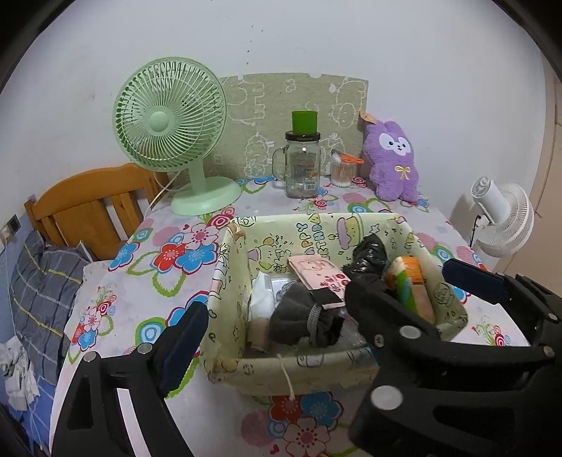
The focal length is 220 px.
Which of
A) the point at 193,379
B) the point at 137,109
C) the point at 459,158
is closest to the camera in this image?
the point at 193,379

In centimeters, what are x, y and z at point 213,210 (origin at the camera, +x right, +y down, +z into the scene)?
(-14.6, -7.4, 43.0)

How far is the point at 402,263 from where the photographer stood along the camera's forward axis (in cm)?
17.9

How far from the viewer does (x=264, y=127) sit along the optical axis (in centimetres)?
48.8

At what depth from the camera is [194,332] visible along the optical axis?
9.0 cm

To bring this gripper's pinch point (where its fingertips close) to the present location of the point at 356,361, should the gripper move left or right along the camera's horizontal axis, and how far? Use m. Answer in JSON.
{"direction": "right", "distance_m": 0.042}

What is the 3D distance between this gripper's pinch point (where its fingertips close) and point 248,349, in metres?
0.10

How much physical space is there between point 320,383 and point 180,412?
0.14m

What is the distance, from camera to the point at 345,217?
0.735 ft

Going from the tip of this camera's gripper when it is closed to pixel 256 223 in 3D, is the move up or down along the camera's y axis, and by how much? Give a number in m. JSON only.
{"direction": "up", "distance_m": 0.057}

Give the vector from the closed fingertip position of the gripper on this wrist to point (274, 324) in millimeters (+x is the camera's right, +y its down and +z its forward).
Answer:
(-7, 31, 41)

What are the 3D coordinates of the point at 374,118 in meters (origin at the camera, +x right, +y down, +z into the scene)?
(0.240, -0.333, 0.461)

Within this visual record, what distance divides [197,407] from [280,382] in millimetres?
119

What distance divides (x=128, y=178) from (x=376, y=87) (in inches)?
28.85

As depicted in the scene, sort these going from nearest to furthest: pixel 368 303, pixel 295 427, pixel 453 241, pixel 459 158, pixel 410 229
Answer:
pixel 368 303, pixel 295 427, pixel 410 229, pixel 453 241, pixel 459 158

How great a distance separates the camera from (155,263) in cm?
31.4

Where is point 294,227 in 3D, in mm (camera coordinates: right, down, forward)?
(11, -18, 224)

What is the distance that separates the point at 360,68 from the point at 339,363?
603mm

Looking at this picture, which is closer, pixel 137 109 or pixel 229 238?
pixel 229 238

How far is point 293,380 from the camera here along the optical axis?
0.353 ft

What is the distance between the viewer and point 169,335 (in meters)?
0.08

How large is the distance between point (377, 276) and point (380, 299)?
0.11 metres

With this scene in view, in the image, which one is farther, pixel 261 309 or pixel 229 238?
pixel 261 309

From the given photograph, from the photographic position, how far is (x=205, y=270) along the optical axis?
0.30m

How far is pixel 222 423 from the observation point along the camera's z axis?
14.4 centimetres

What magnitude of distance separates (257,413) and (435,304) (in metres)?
0.19
